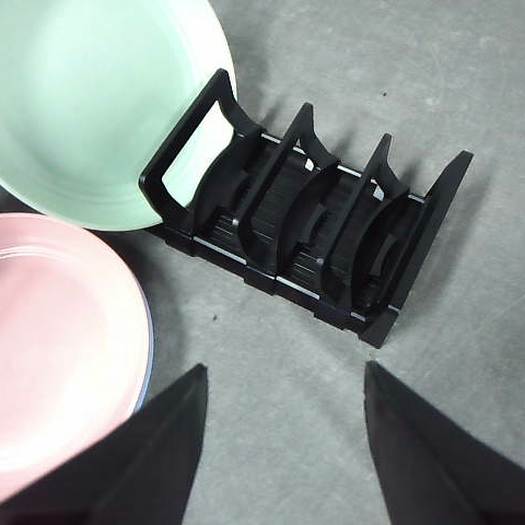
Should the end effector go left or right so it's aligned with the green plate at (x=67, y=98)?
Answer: left
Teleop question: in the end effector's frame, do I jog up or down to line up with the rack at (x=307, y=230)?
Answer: down
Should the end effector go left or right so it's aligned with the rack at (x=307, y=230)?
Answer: right
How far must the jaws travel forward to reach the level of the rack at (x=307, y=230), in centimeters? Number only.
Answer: 24.0
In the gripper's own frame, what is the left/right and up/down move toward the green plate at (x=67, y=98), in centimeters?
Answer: left: 14.4, up: 5.3
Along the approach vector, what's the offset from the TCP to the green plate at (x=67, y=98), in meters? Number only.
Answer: 0.243
